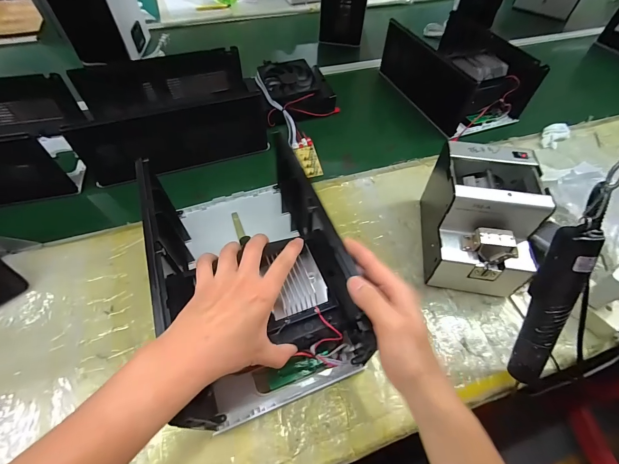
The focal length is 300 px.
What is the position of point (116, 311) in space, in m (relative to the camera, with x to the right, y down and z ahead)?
(-0.277, 0.114, 0.436)

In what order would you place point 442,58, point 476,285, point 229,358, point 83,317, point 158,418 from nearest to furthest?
point 158,418 < point 229,358 < point 83,317 < point 476,285 < point 442,58

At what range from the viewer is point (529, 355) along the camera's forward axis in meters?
0.355

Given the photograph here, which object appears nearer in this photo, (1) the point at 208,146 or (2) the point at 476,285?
(2) the point at 476,285

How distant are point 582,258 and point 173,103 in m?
0.769

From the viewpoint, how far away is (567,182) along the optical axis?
1.876 feet

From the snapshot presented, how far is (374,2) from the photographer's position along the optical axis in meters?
1.137

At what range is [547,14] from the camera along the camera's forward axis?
3.770 ft

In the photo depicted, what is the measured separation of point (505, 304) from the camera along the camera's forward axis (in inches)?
17.95

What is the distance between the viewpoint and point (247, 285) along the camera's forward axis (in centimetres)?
30.1

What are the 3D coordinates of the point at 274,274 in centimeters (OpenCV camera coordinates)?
(-3.6, 4.4, 31.7)

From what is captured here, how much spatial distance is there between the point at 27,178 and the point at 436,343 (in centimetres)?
68.4

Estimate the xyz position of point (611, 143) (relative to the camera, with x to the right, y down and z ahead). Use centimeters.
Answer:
(66.6, -19.6, 67.2)

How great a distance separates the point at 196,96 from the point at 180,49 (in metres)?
0.342

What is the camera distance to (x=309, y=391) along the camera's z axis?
0.379m

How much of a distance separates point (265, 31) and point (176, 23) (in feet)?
0.943

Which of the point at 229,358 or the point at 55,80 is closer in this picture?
the point at 229,358

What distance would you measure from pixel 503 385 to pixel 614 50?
122.1cm

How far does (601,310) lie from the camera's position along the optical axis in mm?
424

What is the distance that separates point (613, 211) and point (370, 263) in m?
0.433

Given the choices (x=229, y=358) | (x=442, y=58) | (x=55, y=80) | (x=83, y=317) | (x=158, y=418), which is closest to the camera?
(x=158, y=418)

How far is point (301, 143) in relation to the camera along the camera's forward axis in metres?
0.644
